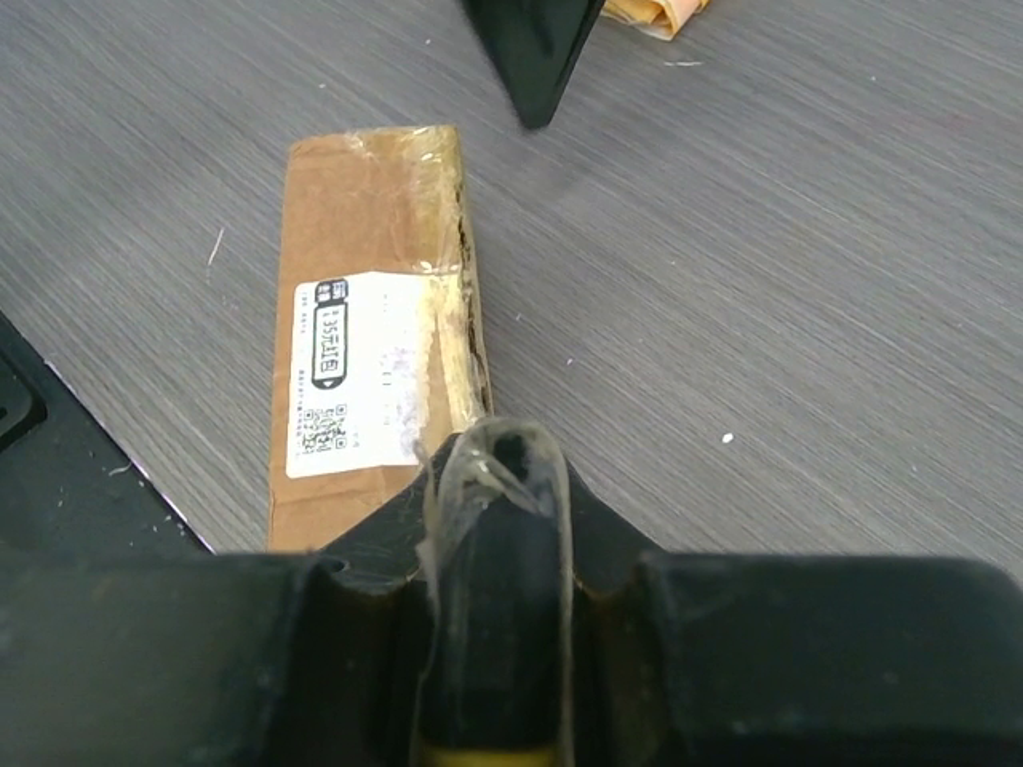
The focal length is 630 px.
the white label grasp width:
45 mm
